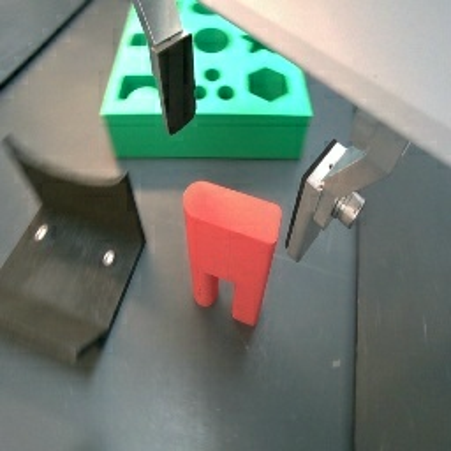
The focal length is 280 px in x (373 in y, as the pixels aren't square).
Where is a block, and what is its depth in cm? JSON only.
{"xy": [233, 235], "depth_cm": 16.9}
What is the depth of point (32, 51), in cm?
43.0
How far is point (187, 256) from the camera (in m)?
0.275
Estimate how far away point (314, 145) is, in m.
0.350
